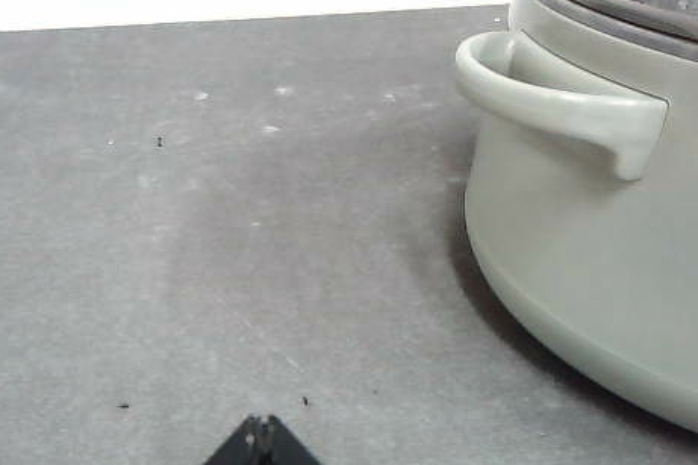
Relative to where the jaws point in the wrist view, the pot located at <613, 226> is 1.8 centimetres up.
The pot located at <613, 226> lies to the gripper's right.
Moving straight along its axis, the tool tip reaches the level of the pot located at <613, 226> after 9.6 centimetres.
